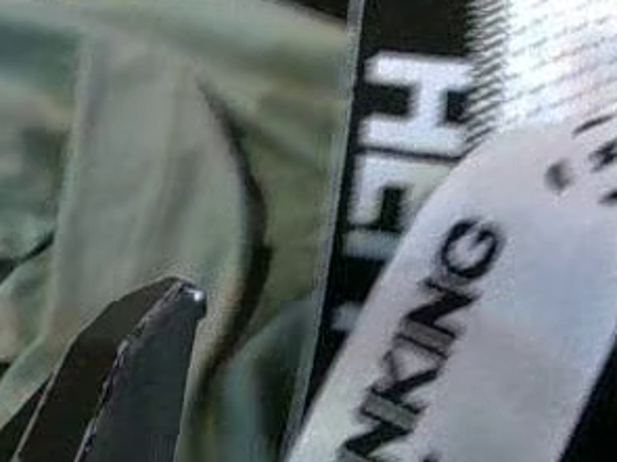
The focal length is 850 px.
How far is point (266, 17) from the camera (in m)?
0.207
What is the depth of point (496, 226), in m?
0.124
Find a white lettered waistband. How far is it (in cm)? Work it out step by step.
Location: (517, 293)
Edge pixels: (387, 267), (601, 371)
Size in the image = sqrt((601 - 387)^2 + (371 - 267)^2) = 238 px
Actual size: about 3.4 cm
Distance from the camera = focal length * actual size / size in the image = 850 * 3.4 / 238 = 12.1 cm
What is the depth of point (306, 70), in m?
0.200
